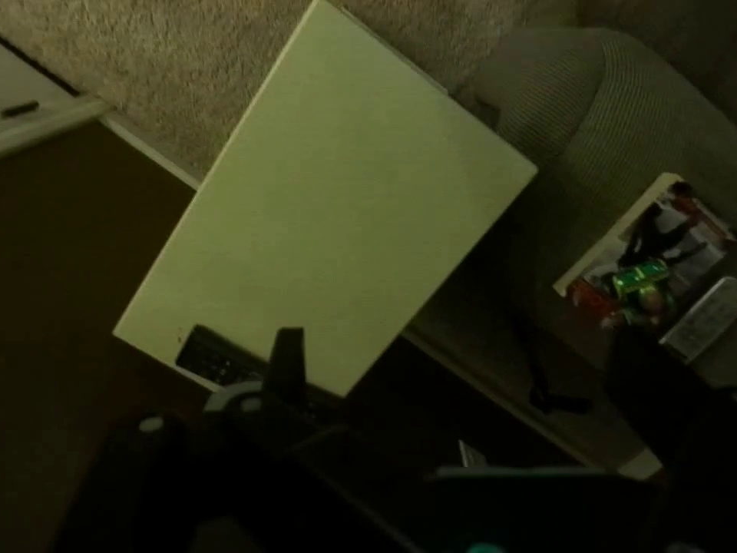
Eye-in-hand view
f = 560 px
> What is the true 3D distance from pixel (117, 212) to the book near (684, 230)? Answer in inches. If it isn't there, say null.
33.5 inches.
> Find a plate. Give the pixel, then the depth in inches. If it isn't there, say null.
null
